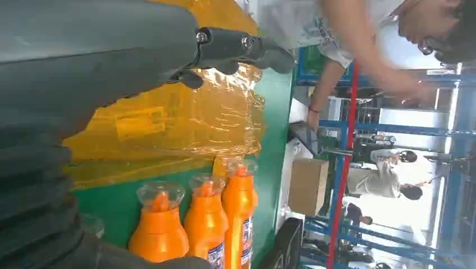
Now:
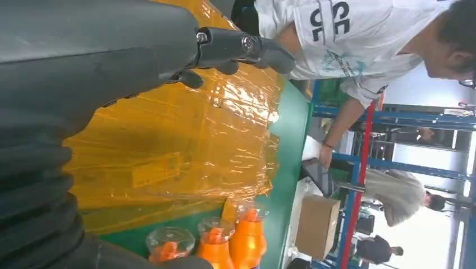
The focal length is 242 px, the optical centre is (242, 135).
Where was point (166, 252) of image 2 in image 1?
[158, 205]
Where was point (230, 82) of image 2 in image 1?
hidden
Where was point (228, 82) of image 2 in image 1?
hidden
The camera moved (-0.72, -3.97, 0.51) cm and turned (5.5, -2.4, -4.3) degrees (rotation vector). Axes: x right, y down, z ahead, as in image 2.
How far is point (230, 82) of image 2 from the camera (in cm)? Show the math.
Same point in image 1: hidden, so can't triangulate
Depth by eye ≈ 42.9 cm
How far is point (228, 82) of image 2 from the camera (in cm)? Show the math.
Same point in image 1: hidden, so can't triangulate
Depth by eye ≈ 41.9 cm
